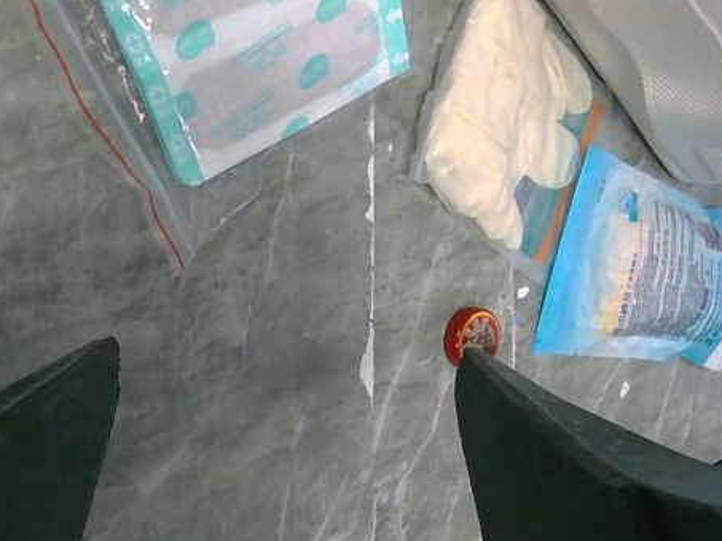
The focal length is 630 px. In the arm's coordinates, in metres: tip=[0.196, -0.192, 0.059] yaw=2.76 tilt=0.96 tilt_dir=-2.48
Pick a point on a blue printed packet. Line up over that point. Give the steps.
Blue printed packet: pixel (643, 278)
Spot straight below the gripper: (197, 328)
Error right in the picture ≈ 0.228 m
Error up in the picture ≈ 0.006 m
Picture right, in the arm's axes = (cos(yaw), sin(yaw)) = (cos(2.76), sin(2.76)) = (-0.928, 0.372)
Picture up, in the arm's axes = (-sin(yaw), cos(yaw)) = (-0.372, -0.928)
Move = error right × picture right + error up × picture up = 0.228 × (-0.928, 0.372) + 0.006 × (-0.372, -0.928) = (-0.214, 0.079) m
New position = tip + move = (0.196, -0.192) + (-0.214, 0.079) = (-0.018, -0.113) m
Length of the move = √((-0.214)² + 0.079²) = 0.228 m
Lined up before the move (within 0.02 m)? 0.228 ≥ 0.02, so no
